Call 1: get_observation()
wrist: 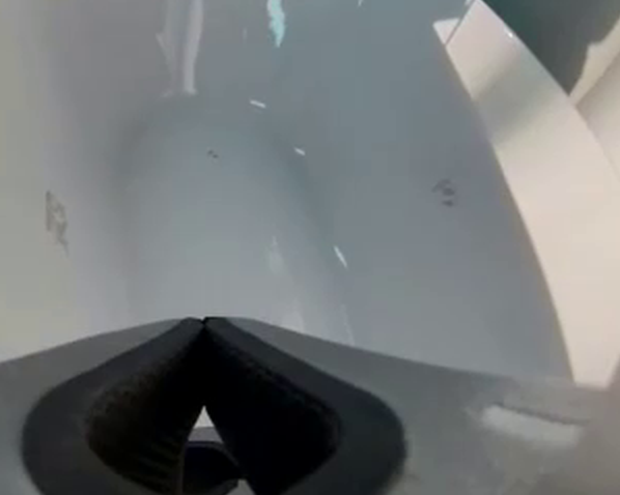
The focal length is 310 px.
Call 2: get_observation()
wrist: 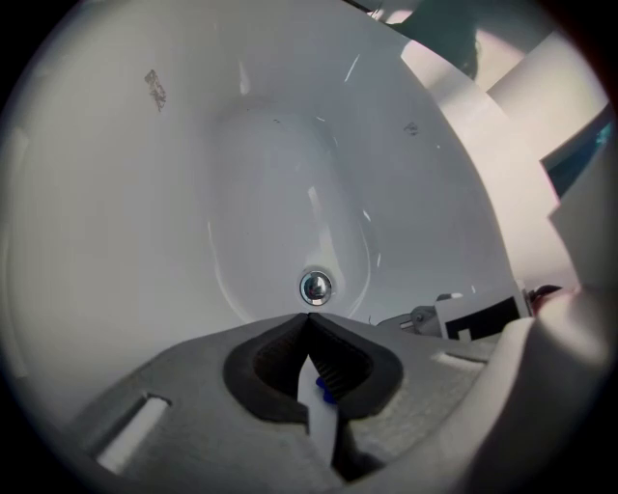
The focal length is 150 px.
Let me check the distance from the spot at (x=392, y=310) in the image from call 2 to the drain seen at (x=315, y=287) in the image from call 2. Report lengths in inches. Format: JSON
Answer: {"answer_in": 7.7}
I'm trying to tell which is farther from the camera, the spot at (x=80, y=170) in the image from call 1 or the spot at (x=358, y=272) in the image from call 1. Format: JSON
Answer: {"answer": "spot at (x=358, y=272) in the image from call 1"}
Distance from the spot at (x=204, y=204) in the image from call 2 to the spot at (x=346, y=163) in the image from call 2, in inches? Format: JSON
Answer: {"answer_in": 15.9}
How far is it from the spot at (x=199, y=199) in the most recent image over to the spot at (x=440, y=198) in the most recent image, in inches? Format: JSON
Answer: {"answer_in": 19.1}
